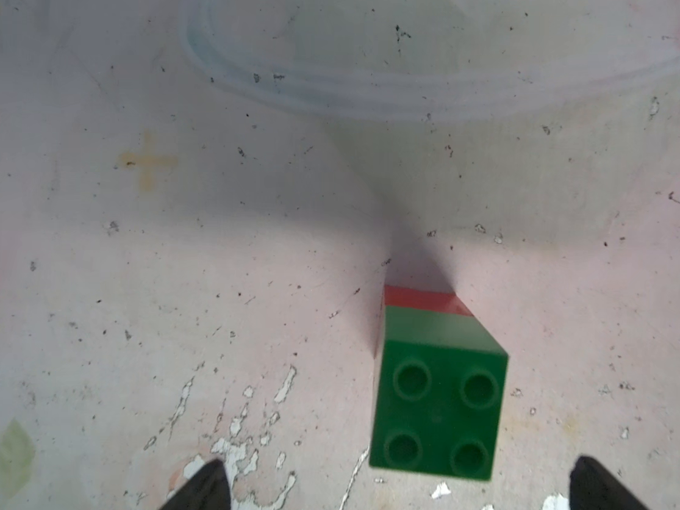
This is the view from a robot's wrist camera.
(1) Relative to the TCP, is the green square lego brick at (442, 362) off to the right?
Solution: yes
